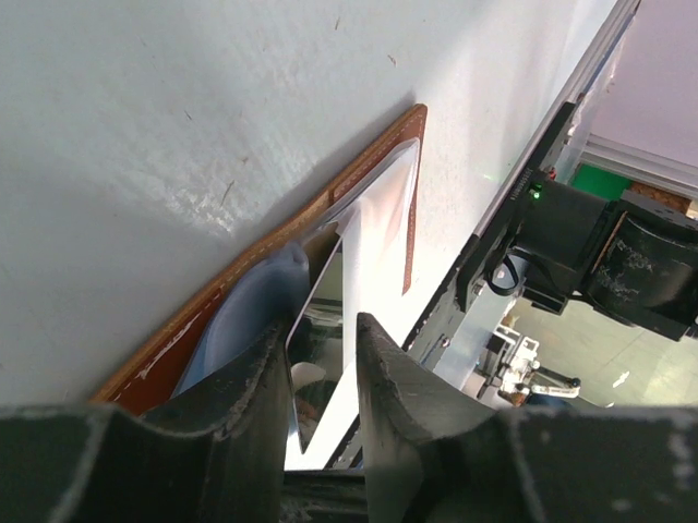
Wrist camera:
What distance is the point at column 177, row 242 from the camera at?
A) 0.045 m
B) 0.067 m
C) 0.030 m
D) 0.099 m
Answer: D
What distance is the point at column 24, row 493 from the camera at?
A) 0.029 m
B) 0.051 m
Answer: A
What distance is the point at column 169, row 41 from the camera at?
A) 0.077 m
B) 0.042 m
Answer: A
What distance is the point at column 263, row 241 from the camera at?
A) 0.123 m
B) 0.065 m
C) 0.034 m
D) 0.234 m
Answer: A
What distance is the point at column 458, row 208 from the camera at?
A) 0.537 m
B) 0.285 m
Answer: B
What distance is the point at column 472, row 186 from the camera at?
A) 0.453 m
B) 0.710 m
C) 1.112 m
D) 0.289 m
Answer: D
